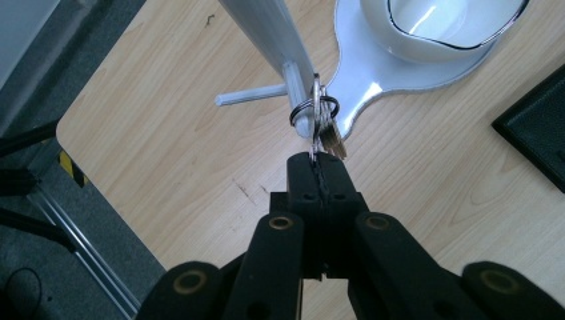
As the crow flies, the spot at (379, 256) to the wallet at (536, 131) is 298 mm.
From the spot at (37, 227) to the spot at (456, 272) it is 1363 mm.
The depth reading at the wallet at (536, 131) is 264 mm.
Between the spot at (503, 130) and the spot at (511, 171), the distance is 43 mm.
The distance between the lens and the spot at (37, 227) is 1083 mm.
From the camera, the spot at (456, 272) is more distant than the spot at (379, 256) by 228 mm.
